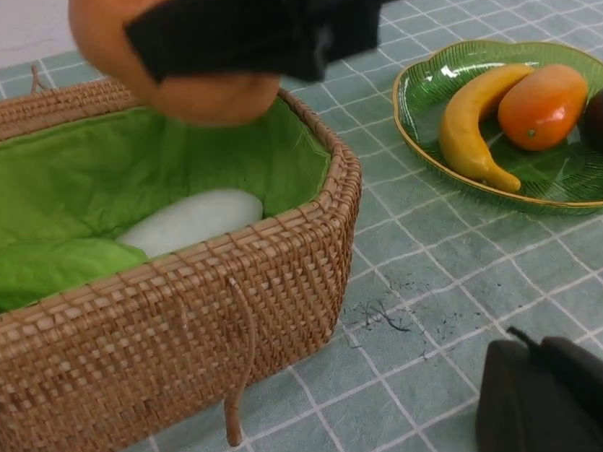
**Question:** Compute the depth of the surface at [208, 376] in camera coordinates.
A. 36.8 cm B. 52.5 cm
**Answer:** A

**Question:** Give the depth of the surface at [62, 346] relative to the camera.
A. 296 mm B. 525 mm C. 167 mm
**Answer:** A

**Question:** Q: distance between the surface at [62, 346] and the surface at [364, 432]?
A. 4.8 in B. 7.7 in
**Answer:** B

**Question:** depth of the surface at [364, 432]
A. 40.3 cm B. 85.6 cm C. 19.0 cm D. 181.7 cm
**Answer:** A

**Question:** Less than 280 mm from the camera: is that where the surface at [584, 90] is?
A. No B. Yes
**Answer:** A

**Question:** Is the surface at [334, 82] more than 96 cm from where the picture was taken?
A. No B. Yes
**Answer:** A

